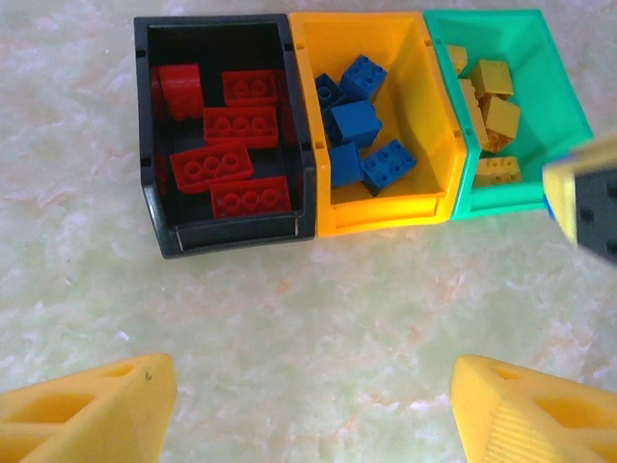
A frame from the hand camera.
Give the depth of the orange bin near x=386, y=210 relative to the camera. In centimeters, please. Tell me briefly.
Depth: 31.3 cm.
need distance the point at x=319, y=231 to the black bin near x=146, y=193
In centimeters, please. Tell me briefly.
I'd say 13.2 cm.
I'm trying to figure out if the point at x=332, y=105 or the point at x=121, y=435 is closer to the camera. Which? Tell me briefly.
The nearer one is the point at x=121, y=435.
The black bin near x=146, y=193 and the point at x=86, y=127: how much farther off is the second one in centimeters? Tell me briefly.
8.4 cm more distance.
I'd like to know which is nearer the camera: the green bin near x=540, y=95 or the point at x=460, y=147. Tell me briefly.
Pretty sure it's the point at x=460, y=147.
